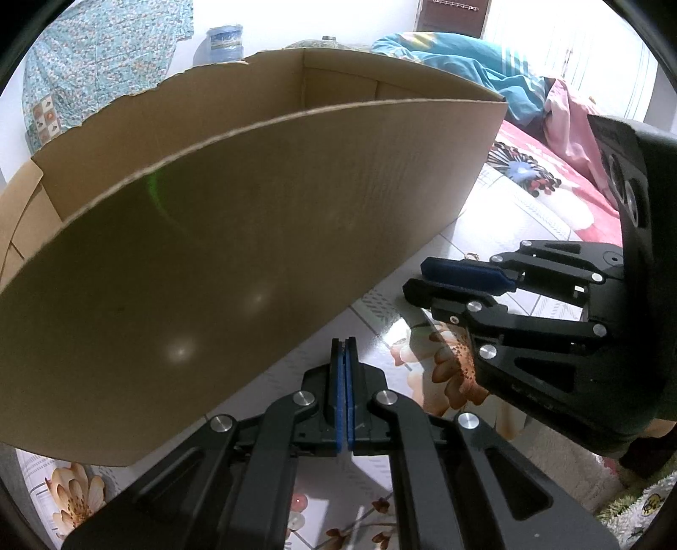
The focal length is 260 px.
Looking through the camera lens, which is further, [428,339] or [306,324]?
[428,339]

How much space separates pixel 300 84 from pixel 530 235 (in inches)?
11.19

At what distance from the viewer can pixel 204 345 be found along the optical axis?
0.220 ft

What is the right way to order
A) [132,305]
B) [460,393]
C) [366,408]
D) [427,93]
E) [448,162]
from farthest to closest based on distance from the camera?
[427,93], [460,393], [448,162], [366,408], [132,305]

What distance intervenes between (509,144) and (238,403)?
0.42m

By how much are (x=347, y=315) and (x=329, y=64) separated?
241 millimetres

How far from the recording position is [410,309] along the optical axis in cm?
15.1

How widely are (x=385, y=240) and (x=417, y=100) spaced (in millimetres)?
66

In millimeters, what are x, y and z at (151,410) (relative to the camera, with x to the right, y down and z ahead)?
(-66, 44, 66)

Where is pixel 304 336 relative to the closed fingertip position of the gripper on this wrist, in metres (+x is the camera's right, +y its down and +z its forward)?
(-0.017, -0.009, -0.003)

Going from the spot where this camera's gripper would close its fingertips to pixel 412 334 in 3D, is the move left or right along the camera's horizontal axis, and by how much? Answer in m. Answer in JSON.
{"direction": "right", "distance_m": 0.042}

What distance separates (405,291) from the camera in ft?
0.48

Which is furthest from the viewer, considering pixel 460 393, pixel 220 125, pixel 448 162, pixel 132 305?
pixel 220 125

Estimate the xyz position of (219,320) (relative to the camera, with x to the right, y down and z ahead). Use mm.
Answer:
(-33, 10, 65)

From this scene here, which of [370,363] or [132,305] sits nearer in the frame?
[132,305]

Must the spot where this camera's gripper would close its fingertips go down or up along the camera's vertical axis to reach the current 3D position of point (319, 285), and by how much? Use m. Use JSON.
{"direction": "up", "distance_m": 0.035}

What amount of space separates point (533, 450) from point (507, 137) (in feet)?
1.41

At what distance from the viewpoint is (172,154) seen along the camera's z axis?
18.6 cm

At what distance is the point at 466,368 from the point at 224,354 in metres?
0.12

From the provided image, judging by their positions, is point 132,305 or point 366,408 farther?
point 366,408

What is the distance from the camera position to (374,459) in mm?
102

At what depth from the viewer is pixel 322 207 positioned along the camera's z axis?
2.51 inches

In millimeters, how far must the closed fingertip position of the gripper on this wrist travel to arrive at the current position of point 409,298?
53

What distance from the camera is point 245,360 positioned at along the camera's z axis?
9.6cm

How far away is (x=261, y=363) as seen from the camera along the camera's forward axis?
110 mm

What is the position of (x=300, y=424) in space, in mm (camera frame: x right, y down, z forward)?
(-12, 43, 71)

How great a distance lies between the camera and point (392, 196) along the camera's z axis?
0.09 meters
